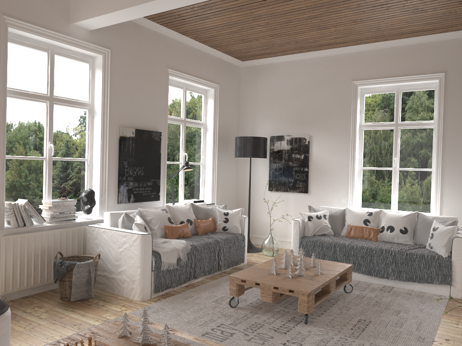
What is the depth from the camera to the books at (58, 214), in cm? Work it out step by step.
Opposite edges: (41, 214), (75, 214)
Physical span across the line of sight ≈ 35.1 cm
Span in the image = 75 − 41 = 34 px
Focal length ≈ 400 px
Distance from the camera = focal length × physical span ÷ span in the image = 400 × 35.1 ÷ 34 = 412.9 cm
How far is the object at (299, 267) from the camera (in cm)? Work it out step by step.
Opposite edges: (300, 257), (303, 276)
Physical span across the line of sight ≈ 18.2 cm
Span in the image = √((303 − 300)² + (276 − 257)²) = 19 px
Distance from the camera = focal length × physical span ÷ span in the image = 400 × 18.2 ÷ 19 = 383.2 cm
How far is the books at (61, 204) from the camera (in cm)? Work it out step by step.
Opposite edges: (42, 204), (76, 204)
Physical span across the line of sight ≈ 34.8 cm
Span in the image = 76 − 42 = 34 px
Distance from the camera = focal length × physical span ÷ span in the image = 400 × 34.8 ÷ 34 = 409.4 cm
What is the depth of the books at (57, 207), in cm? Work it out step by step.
Opposite edges: (39, 207), (75, 207)
Physical span across the line of sight ≈ 38.3 cm
Span in the image = 75 − 39 = 36 px
Distance from the camera = focal length × physical span ÷ span in the image = 400 × 38.3 ÷ 36 = 425.6 cm
